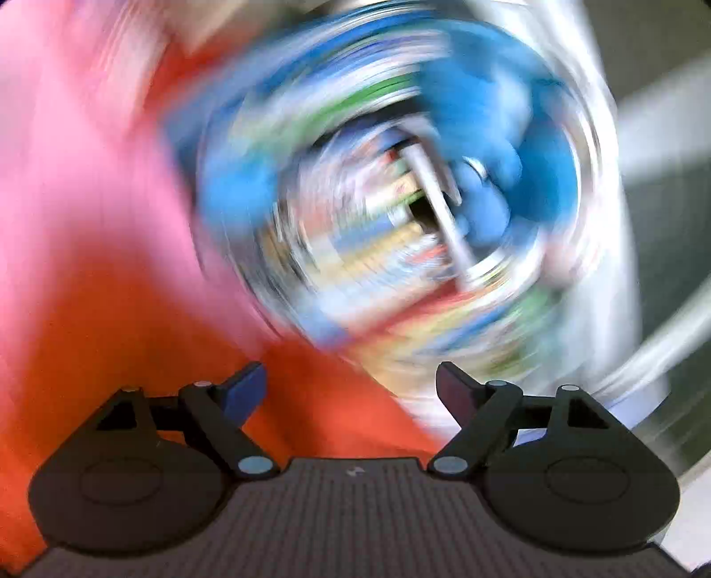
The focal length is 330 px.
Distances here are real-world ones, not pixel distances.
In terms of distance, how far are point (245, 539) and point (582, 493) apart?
5.9 cm

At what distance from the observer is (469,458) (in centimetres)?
6.1

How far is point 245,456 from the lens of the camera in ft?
0.202

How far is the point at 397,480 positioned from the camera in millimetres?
55

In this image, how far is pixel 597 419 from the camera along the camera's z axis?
0.069 metres

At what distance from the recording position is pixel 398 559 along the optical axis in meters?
0.036

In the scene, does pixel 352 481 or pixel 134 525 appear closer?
pixel 134 525

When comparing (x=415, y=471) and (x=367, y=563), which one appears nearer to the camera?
(x=367, y=563)

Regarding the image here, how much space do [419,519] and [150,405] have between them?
3.20 inches

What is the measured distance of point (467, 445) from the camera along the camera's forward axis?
0.066m

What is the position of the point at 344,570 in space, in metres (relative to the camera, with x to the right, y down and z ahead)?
(-0.001, 0.040, 0.034)

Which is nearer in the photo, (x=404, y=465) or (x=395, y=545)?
(x=395, y=545)

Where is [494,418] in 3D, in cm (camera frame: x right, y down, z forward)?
(3.7, 3.4, 7.7)

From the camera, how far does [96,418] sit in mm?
66

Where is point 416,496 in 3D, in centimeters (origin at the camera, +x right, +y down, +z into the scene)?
(1.1, 3.7, 5.1)

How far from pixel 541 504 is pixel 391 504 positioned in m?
0.027

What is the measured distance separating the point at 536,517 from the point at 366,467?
35 millimetres

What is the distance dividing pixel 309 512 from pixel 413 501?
0.060ft

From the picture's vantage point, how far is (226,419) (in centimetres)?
7.7

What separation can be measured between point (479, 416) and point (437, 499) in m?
0.035

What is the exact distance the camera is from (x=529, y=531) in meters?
0.037
